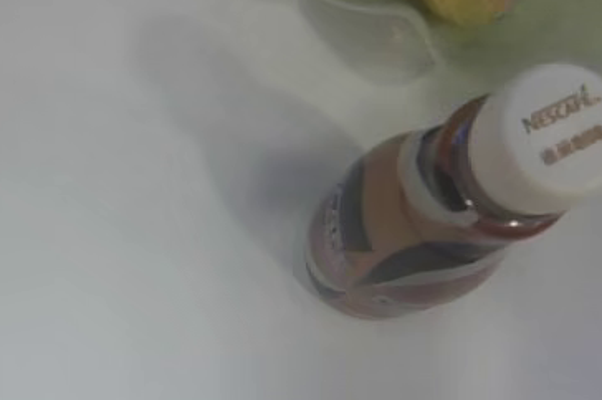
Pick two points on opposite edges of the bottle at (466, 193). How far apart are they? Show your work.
True span ≈ 4.5 cm
Opposite edges: (433, 128), (500, 261)
Apparent span = √((500 - 433)² + (261 - 128)²) = 149 px
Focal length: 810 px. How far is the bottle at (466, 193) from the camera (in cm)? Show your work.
Depth = focal length × true span / apparent span = 810 × 4.5 / 149 = 24.5 cm
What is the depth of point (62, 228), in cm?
32.7
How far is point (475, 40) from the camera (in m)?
0.354
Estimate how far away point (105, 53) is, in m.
0.339
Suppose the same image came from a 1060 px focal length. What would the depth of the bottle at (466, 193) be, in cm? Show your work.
Depth = focal length × true span / apparent span = 1060 × 4.5 / 149 = 32.0 cm
